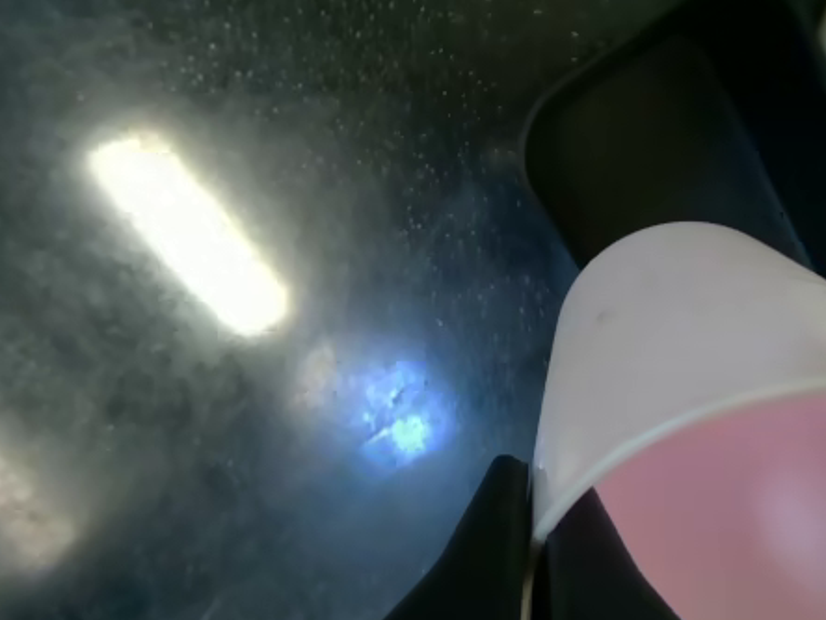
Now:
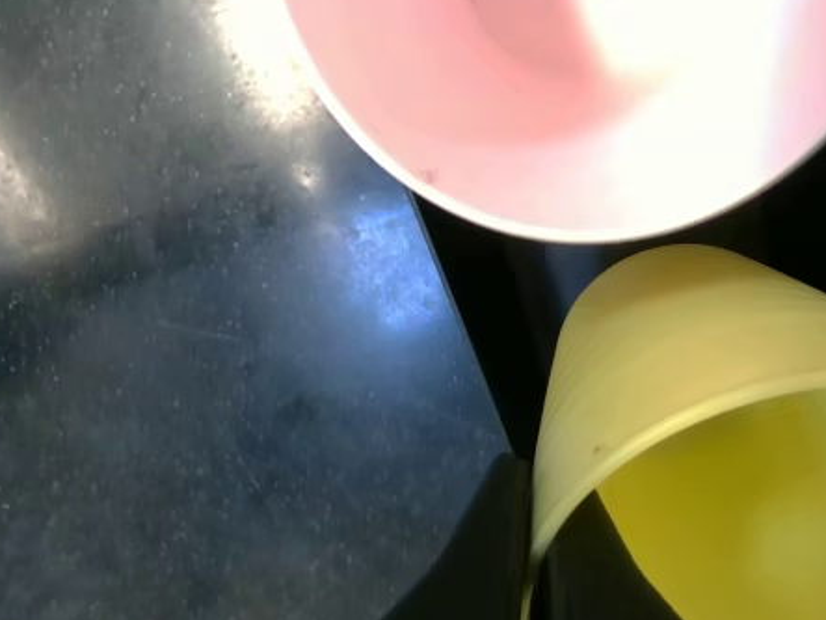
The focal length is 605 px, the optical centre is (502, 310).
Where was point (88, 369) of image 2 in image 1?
[350, 576]
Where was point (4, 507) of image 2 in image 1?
out of view
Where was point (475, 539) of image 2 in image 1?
on the gripper
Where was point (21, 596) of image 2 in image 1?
out of view
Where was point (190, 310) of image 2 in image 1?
[426, 498]
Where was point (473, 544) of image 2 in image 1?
on the gripper
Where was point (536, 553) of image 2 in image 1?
on the gripper
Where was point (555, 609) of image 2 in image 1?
on the gripper
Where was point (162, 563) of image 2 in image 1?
out of view
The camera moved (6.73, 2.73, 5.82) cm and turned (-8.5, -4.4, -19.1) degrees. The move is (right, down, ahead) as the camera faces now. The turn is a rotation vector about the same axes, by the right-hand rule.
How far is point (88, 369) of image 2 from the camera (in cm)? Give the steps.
In image 1: (350, 576)
Lens distortion: small
Corrected for the turn = (350, 576) rotated by (8.5, 4.4, 19.1) degrees = (345, 421)
Shift in x = 345 − 88 = 257 px
Pixels from centre = 345 − 502 = -157 px
Depth = (focal length × move right − pixels from centre × move ahead) / shift = (605 × 6.73 − (-157) × 5.82) / 257 = (4071.65 − (-913.74)) / 257 = 4985.39 / 257 = 19.4 cm
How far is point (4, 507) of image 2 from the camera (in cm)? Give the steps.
In image 1: out of view, so can't triangulate
Estimated depth ≈ 21.7 cm
